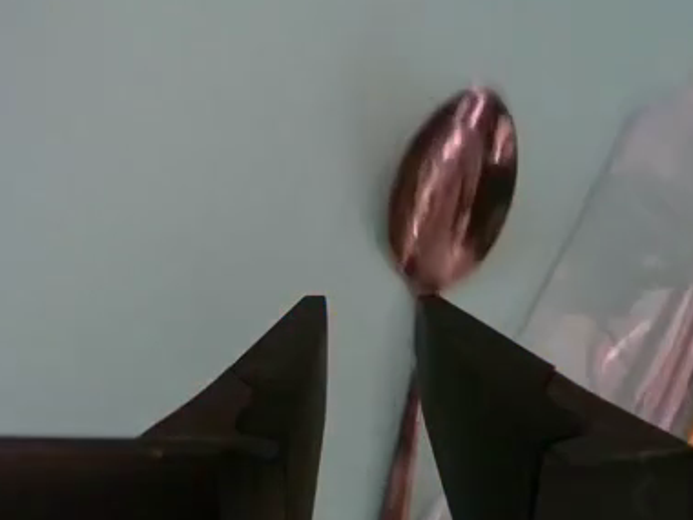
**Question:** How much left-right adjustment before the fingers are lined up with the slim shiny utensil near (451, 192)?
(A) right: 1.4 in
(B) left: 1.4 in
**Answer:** (A) right: 1.4 in

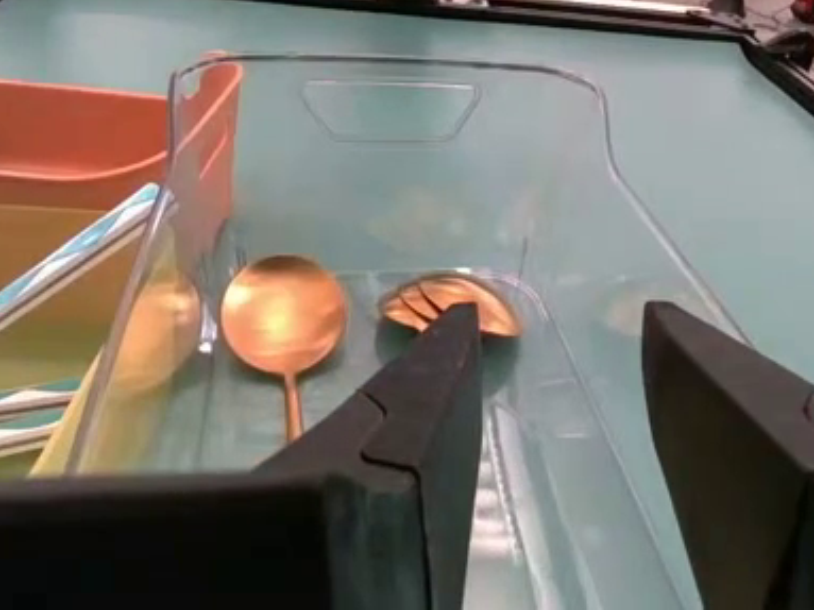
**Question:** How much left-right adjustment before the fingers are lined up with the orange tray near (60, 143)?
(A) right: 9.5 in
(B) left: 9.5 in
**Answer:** (B) left: 9.5 in

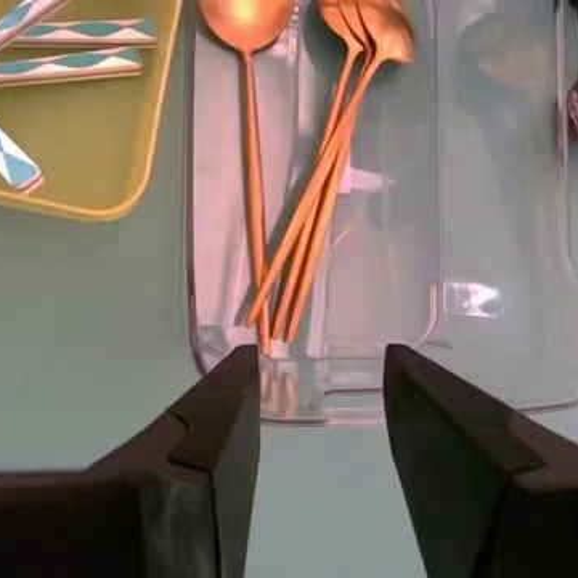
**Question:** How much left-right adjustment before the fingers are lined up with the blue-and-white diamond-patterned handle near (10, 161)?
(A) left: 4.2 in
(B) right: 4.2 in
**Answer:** (A) left: 4.2 in

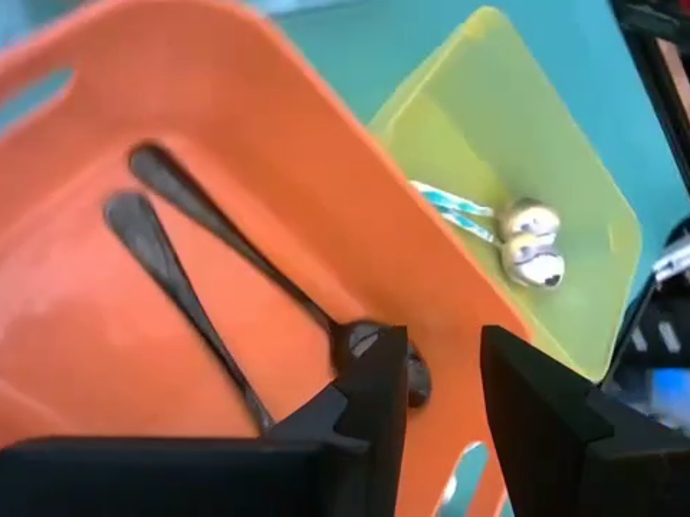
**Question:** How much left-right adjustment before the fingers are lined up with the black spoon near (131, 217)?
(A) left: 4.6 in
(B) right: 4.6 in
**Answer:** (A) left: 4.6 in

